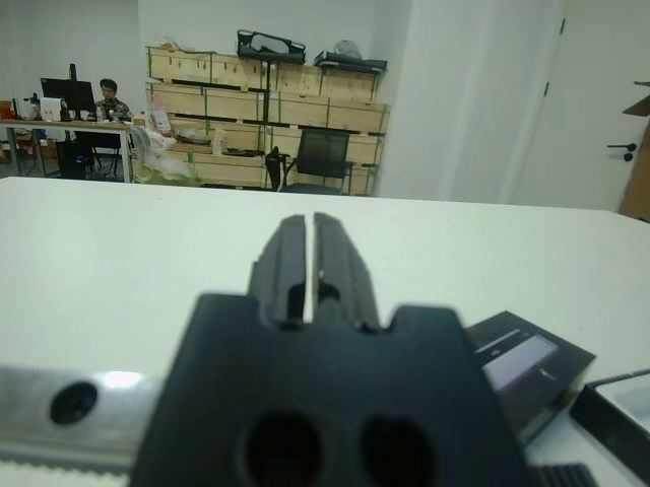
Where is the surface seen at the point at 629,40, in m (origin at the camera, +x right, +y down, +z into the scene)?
(2.031, -1.295, 1.748)

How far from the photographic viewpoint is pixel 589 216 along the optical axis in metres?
0.687

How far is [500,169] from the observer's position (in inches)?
103.64

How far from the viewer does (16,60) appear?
2886mm

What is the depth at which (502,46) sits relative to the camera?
2296 mm

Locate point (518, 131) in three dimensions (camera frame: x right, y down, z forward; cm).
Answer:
(178.5, -96.2, 252.0)

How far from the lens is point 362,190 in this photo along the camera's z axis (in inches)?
113.83

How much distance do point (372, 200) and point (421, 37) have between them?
234.6cm

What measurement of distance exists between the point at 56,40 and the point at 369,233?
4.057m

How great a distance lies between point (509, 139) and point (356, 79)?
141.7cm

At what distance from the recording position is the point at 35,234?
0.316 m

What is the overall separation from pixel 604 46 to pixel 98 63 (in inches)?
167.03

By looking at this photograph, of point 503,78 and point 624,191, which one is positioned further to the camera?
point 503,78

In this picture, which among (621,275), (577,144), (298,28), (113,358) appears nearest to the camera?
(113,358)

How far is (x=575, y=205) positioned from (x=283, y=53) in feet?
8.323

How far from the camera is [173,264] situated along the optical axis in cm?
28.1

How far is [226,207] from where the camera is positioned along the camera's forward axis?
485 millimetres

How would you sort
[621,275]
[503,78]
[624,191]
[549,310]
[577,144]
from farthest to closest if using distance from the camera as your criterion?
[503,78] > [577,144] > [624,191] > [621,275] > [549,310]

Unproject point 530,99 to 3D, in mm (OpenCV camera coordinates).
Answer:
(1831, -1191, 2430)

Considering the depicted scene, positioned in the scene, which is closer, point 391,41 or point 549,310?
point 549,310

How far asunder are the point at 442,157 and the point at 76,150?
349.4cm

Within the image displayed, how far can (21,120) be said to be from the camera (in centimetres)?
245.2

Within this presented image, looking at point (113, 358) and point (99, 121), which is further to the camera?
point (99, 121)
